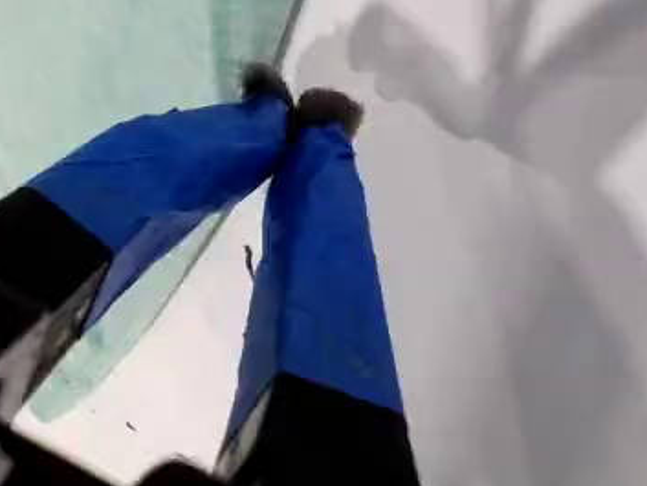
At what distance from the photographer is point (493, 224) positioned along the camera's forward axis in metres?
0.18

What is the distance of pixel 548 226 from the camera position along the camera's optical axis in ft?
0.58

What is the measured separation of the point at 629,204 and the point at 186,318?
129 millimetres

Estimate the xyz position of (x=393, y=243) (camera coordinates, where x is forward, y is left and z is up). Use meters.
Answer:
(0.201, -0.015, 0.000)

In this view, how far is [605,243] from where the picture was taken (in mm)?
170

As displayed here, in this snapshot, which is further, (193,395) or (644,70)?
(193,395)

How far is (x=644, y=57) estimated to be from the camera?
0.15 metres

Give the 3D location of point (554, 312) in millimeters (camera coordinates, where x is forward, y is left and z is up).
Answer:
(182, -46, -14)

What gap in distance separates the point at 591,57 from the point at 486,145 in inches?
1.07

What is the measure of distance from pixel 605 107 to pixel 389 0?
0.159 feet

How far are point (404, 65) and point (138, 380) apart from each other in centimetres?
13.8

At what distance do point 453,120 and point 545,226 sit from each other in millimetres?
28

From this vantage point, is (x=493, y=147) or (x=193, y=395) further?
(x=193, y=395)

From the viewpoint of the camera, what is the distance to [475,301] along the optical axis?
7.57 inches

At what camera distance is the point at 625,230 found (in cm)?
16.7

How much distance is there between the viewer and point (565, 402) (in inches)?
7.33

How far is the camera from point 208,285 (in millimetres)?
239

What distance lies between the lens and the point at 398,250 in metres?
0.20

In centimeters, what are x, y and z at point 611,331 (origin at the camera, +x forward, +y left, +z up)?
(17.5, -5.4, -1.7)
